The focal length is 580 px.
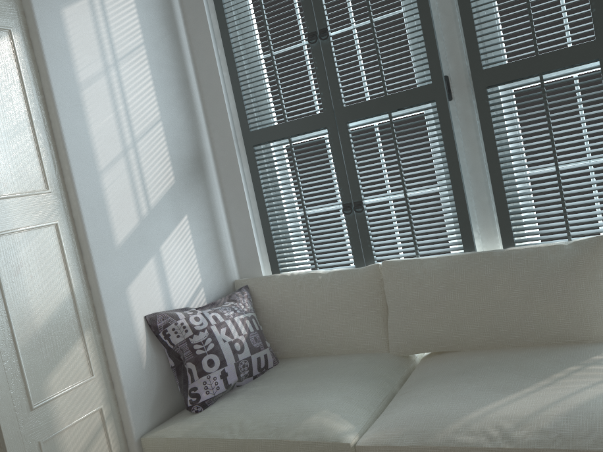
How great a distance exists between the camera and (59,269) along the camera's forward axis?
182 centimetres

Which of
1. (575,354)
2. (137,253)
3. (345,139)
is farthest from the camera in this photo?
(345,139)

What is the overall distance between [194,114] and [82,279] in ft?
2.99

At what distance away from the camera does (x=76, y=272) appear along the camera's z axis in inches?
73.6

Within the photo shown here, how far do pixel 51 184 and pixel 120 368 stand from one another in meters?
0.64

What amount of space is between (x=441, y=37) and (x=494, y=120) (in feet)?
1.18

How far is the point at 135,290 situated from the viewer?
2.03 m

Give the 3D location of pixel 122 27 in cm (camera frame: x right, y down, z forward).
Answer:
(-67, -74, 217)

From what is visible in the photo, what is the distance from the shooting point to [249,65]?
2.48 metres

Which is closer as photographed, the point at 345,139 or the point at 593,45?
the point at 593,45

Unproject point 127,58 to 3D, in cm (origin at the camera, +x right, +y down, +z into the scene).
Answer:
(-65, -62, 217)

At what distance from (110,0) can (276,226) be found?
109 centimetres

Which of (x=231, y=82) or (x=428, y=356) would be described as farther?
(x=231, y=82)

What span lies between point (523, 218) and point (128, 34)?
1584mm

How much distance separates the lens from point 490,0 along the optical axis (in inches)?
78.9

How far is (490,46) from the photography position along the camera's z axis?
1.96 m

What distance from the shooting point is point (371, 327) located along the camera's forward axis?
7.20 feet

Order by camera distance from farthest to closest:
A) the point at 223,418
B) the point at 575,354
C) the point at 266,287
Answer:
the point at 266,287, the point at 223,418, the point at 575,354

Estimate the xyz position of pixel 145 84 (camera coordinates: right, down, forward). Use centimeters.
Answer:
(-60, -54, 223)

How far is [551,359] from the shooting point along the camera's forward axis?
1773 millimetres

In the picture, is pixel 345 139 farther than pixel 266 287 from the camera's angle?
No

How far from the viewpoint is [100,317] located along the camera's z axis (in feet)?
6.26

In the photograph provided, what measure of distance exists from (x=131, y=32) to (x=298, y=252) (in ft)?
3.64
